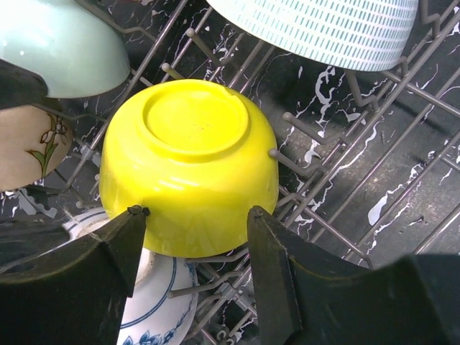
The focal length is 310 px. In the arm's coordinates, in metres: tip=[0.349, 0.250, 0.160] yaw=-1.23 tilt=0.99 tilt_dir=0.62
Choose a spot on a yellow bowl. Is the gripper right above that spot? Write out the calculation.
Yellow bowl: at (190, 167)
Spot straight below the gripper: (194, 212)
Error right in the image ≈ -0.001 m
Error up in the image ≈ 0.022 m
Image right, in the arm's axes = (cos(yaw), sin(yaw)) = (cos(-1.23), sin(-1.23)) = (0.334, -0.942)
Image up, in the arm's axes = (-sin(yaw), cos(yaw)) = (0.942, 0.334)
Move = error right × image right + error up × image up = -0.001 × (0.334, -0.942) + 0.022 × (0.942, 0.334) = (0.020, 0.008) m
Goal = tip + move = (0.349, 0.250) + (0.020, 0.008) = (0.369, 0.258) m
Distance to move = √(0.020² + 0.008²) = 0.022 m
Lined up (within 0.02 m)? 0.022 ≥ 0.02, so no
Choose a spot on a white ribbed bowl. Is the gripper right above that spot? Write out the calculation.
White ribbed bowl: at (348, 34)
Spot straight below the gripper: (194, 212)
Error right in the image ≈ 0.070 m
Error up in the image ≈ 0.074 m
Image right, in the arm's axes = (cos(yaw), sin(yaw)) = (cos(-1.23), sin(-1.23)) = (0.334, -0.942)
Image up, in the arm's axes = (-sin(yaw), cos(yaw)) = (0.942, 0.334)
Move = error right × image right + error up × image up = 0.070 × (0.334, -0.942) + 0.074 × (0.942, 0.334) = (0.093, -0.041) m
Goal = tip + move = (0.349, 0.250) + (0.093, -0.041) = (0.442, 0.209) m
Distance to move = √(0.093² + (-0.041)²) = 0.102 m
Lined up (within 0.02 m)? 0.102 ≥ 0.02, so no
